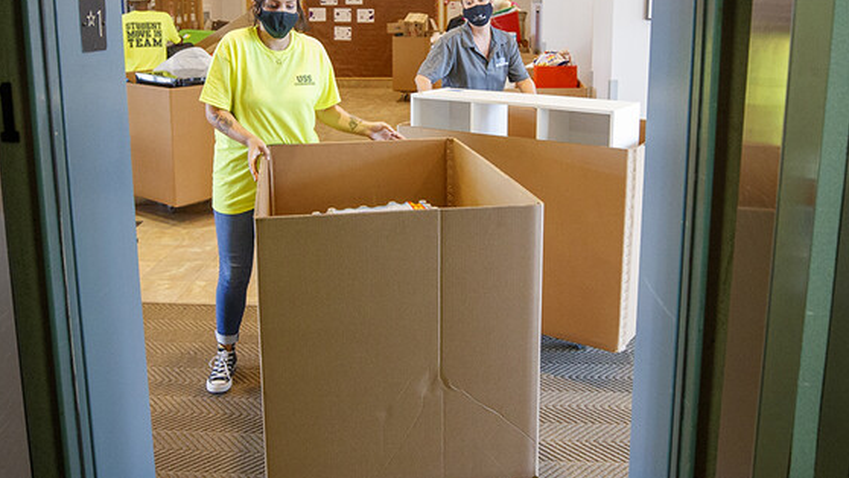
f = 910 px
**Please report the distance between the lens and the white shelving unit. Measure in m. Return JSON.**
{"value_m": 3.48}

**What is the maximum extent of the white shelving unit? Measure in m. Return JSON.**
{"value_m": 0.88}

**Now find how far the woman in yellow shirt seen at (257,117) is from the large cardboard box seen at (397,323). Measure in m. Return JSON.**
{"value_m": 1.05}

